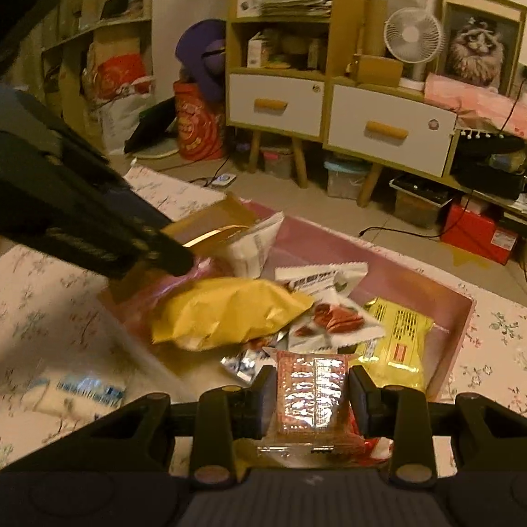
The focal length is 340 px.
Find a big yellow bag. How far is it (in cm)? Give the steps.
Location: (223, 311)
Edge pixels: (224, 277), (237, 343)
Size in the image = √((237 − 224)² + (343 − 277)²) = 67 px
Real size ≈ 4.6 cm
Distance = focal length × real size / size in the image = 340 × 4.6 / 67 = 23.3 cm
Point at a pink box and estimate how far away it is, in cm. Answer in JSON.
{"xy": [313, 246], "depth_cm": 33.8}
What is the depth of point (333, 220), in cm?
103.6
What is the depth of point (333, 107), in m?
0.903
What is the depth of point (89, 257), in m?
0.111
